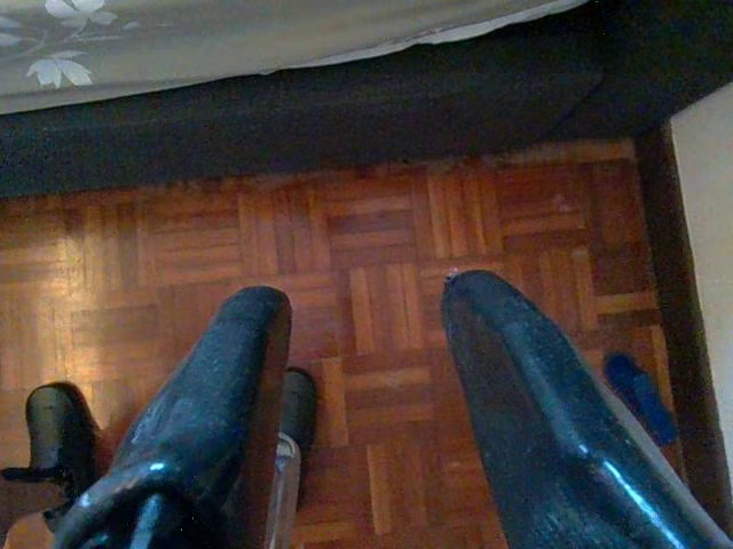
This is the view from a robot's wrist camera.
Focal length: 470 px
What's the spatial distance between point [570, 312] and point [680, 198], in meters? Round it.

Just about 0.21 m.

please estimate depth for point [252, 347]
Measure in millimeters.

About 69 mm.

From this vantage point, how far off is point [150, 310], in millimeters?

668 mm from the camera.

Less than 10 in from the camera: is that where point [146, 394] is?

No

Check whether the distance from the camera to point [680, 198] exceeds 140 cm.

No

